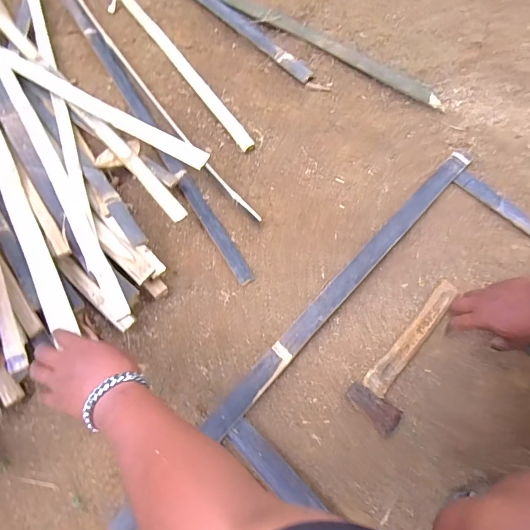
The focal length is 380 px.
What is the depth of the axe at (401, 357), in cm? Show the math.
Opposite edges: (457, 289), (356, 407)
Actual size ≈ 25.3 cm
Size in pixels = sqrt((457 - 356)^2 + (407 - 289)^2) = 155 px
Distance = focal length * actual size / size in pixels = 380 * 25.3 / 155 = 62.0 cm
